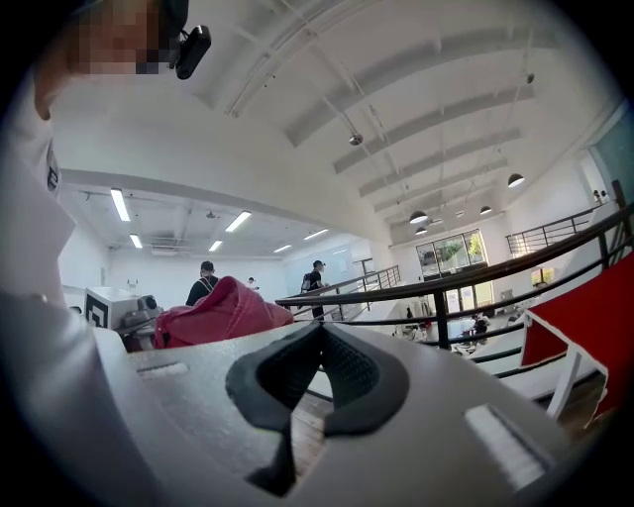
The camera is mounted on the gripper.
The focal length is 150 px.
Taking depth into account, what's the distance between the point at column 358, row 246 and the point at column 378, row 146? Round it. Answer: 3.4m
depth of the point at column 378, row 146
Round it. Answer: 2.5m
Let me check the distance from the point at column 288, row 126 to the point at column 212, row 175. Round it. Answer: 1.4m
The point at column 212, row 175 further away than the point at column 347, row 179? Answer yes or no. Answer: no
